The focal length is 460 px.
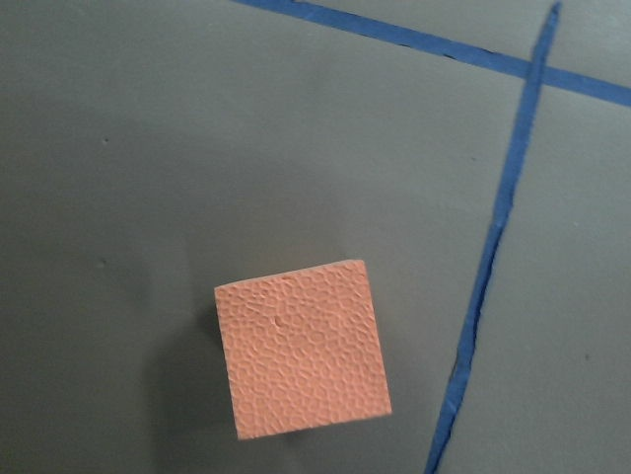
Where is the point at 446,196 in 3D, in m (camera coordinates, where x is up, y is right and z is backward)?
(0.023, 0.069, -0.242)

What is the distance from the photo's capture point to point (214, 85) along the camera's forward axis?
0.245 m

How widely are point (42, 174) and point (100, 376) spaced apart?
0.111 metres

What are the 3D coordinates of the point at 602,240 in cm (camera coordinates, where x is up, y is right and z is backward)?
(-0.1, 15.1, -24.0)

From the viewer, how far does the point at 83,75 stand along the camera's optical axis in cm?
24.5

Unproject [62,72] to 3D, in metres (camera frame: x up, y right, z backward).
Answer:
(0.089, -0.136, -0.245)

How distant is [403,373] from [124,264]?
157mm

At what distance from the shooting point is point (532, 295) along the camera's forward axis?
0.785 ft

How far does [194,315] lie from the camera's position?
0.239 m

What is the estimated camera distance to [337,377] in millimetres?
179

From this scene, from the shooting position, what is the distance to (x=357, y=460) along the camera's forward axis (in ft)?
0.777

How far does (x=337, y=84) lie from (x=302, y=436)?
18.6 centimetres

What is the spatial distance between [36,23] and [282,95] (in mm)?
140

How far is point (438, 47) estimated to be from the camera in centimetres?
24.5

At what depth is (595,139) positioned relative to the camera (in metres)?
0.242

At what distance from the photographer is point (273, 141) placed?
0.798 ft

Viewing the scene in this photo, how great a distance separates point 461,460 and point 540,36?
0.228 meters

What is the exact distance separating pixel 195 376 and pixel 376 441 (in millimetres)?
100
